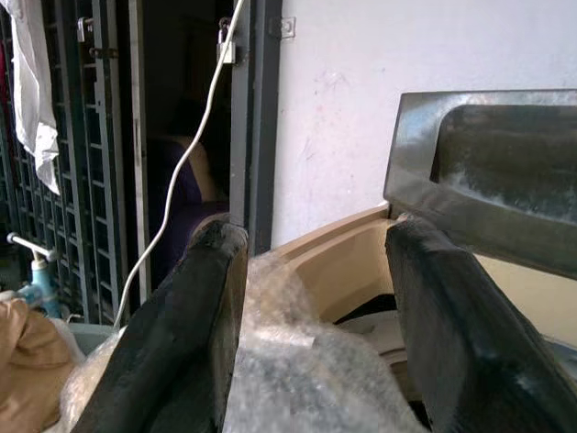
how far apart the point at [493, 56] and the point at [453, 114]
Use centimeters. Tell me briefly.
~18.1 centimetres
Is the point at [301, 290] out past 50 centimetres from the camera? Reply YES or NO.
NO
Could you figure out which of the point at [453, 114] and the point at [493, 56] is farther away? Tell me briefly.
The point at [493, 56] lies farther out.
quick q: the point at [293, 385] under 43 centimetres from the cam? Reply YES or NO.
YES
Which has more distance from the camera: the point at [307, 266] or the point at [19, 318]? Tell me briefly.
The point at [19, 318] is the farther one.
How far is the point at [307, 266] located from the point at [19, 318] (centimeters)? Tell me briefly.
Approximately 38.2 centimetres.
